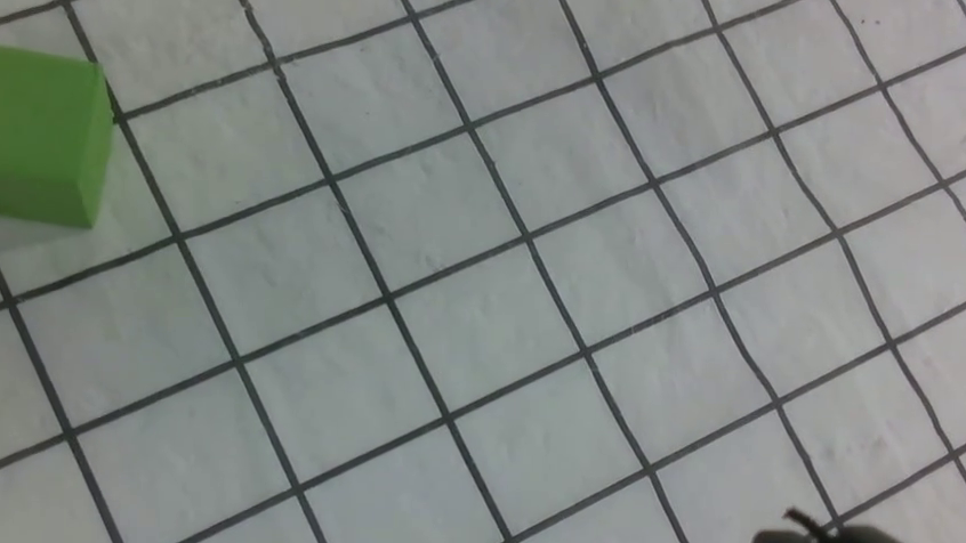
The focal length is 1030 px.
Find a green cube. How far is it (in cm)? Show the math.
Position in the image: (23, 148)
Edges: (10, 215), (40, 52)
Size in the image = sqrt((40 - 10)**2 + (215 - 52)**2) = 166 px
Physical size ~ 4.4 cm
Distance = focal length * physical size / size in the image = 1030 * 4.4 / 166 = 27.3 cm
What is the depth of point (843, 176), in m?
0.34
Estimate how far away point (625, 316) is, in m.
0.32
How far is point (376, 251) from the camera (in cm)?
30.4
